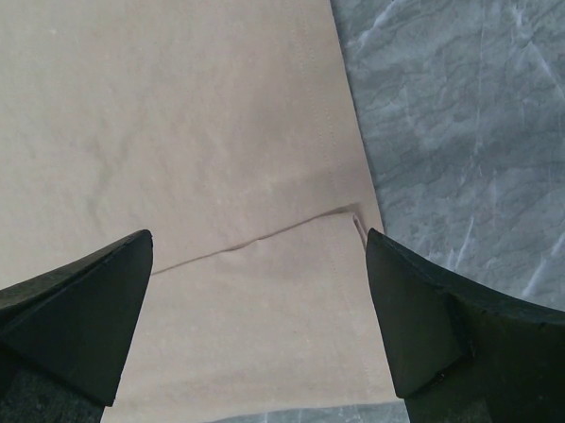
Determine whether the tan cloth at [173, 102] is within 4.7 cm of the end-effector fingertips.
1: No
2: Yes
1: No
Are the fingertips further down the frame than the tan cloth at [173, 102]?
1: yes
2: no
1: yes
